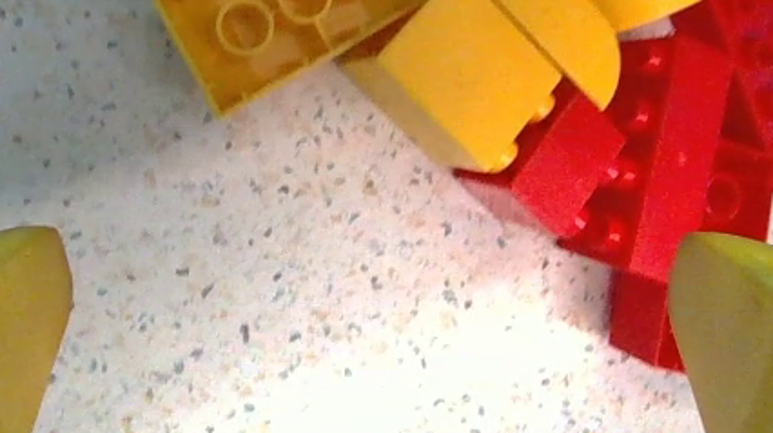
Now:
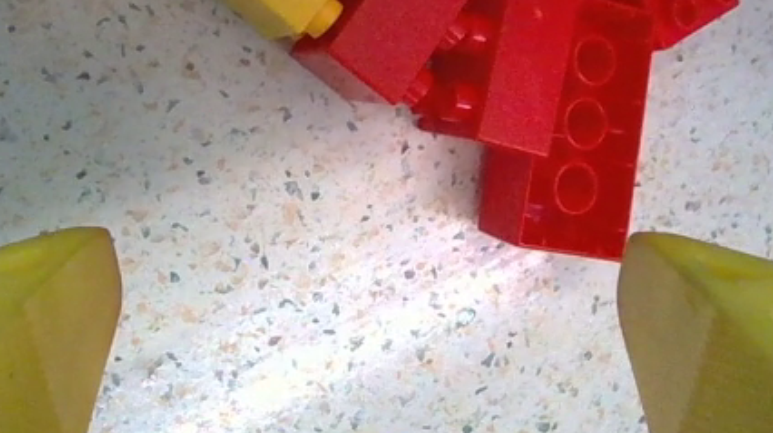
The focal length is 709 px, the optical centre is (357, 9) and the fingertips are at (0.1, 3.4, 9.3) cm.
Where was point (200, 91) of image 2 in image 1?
[377, 206]
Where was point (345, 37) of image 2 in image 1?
[522, 175]
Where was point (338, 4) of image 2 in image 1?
[516, 145]
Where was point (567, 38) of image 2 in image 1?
[705, 182]
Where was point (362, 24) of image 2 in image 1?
[535, 163]
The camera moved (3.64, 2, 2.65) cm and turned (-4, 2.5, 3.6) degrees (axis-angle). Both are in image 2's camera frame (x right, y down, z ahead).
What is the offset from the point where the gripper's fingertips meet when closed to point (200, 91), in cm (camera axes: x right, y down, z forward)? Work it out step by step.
Match in image 1: (377, 206)
Lens distortion: small
With the camera's turn undone = (377, 206) rotated by (4, -2.5, -3.6) degrees = (357, 153)
Shift in x = 357 - 200 = 157 px
Pixels from centre = 357 - 357 = 0 px
Depth = (focal length · move right - pixels from centre · move ahead) / shift = (709 · 3.64 - 0 · 2.65) / 157 = (2580.76 - 0) / 157 = 2580.76 / 157 = 16.4 cm
Right of the camera = (x - centre x) · depth / focal length = (200 - 357) · 16.4 / 709 = -3.6 cm
Down from the camera = (y - centre y) · depth / focal length = (91 - 9) · 16.4 / 709 = 1.9 cm
From the fingertips = (right, down, depth) - fingertips = (-3.6, 1.9, 16.4) - (0.1, 3.4, 9.3) = (-3.7, -1.5, 7.1) cm
Is that point where the fingertips would close? no
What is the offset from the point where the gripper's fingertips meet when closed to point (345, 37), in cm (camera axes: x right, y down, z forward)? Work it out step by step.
Match in image 1: (522, 175)
Lens distortion: small
With the camera's turn undone = (522, 175) rotated by (4, -2.5, -3.6) degrees = (496, 113)
Shift in x = 496 - 345 = 151 px
Pixels from centre = 496 - 357 = 139 px
Depth = (focal length · move right - pixels from centre · move ahead) / shift = (709 · 3.64 - 139 · 2.65) / 151 = (2580.76 - 368.35) / 151 = 2212.41 / 151 = 14.7 cm
Right of the camera = (x - centre x) · depth / focal length = (345 - 357) · 14.7 / 709 = -0.2 cm
Down from the camera = (y - centre y) · depth / focal length = (37 - 9) · 14.7 / 709 = 0.6 cm
From the fingertips = (right, down, depth) - fingertips = (-0.2, 0.6, 14.7) - (0.1, 3.4, 9.3) = (-0.3, -2.8, 5.4) cm
Is that point where the fingertips would close? no
